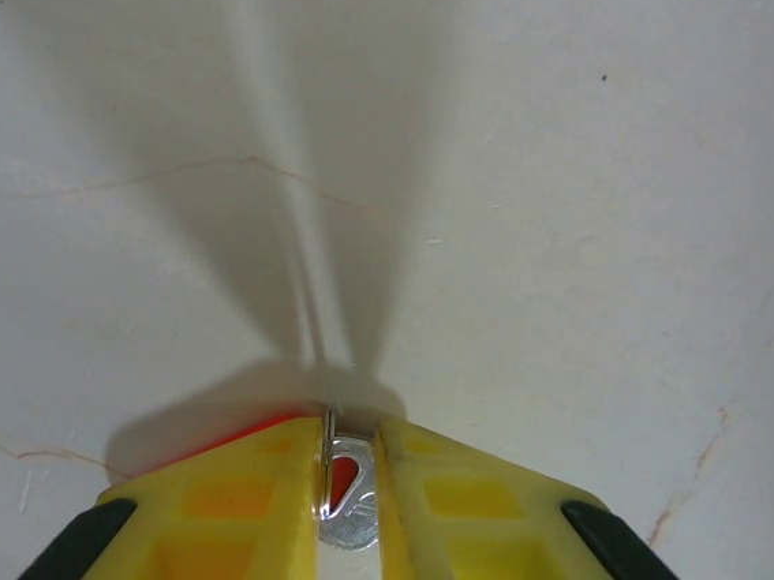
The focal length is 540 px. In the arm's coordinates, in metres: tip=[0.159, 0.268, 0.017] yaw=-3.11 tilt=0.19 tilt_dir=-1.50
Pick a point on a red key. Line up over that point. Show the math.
Red key: pixel (347, 504)
Going straight down, the gripper lands at: (350, 435)
Gap right in the picture: about 0.000 m
Gap up in the picture: about -0.015 m
Picture right, in the arm's axes = (cos(yaw), sin(yaw)) = (cos(-3.11), sin(-3.11)) = (-1.000, -0.032)
Picture up, in the arm's axes = (-sin(yaw), cos(yaw)) = (0.032, -1.000)
Move = gap right * picture right + gap up * picture up = 0.000 * (-1.000, -0.032) + (-0.015) * (0.032, -1.000) = (0.000, 0.015) m
Goal = tip + move = (0.159, 0.268) + (0.000, 0.015) = (0.159, 0.283) m
Distance to move = sqrt(0.000^2 + 0.015^2) = 0.015 m
Lined up to begin with (within 0.02 m)? 0.015 < 0.02, so yes
